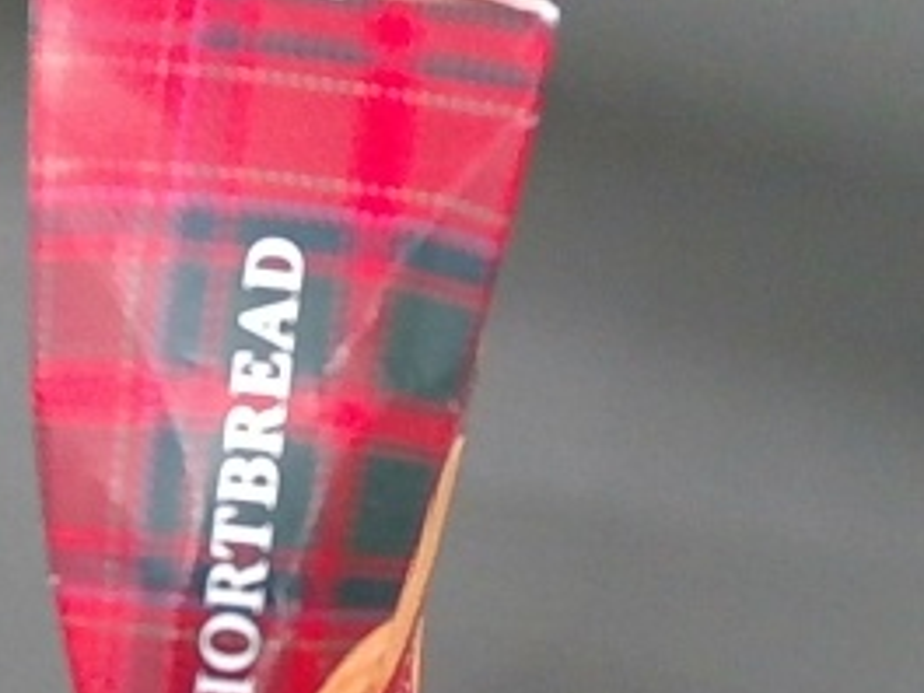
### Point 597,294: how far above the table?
It's 0.0 inches up.

